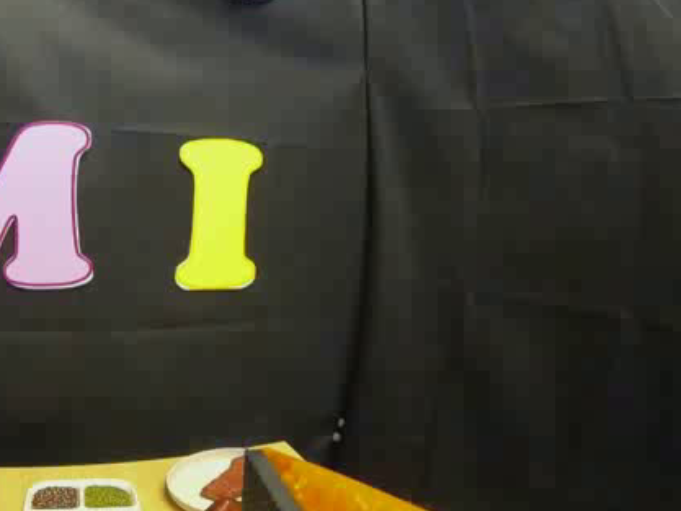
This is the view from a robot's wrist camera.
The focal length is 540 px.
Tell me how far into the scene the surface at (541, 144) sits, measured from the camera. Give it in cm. I'd say 95.0 centimetres.
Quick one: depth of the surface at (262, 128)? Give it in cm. Looks like 103.0 centimetres.
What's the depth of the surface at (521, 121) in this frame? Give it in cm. Depth: 98.0 centimetres.
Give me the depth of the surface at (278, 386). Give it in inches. 41.4 inches from the camera.
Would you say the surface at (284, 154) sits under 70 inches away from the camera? yep
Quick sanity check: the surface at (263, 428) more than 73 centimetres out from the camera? yep
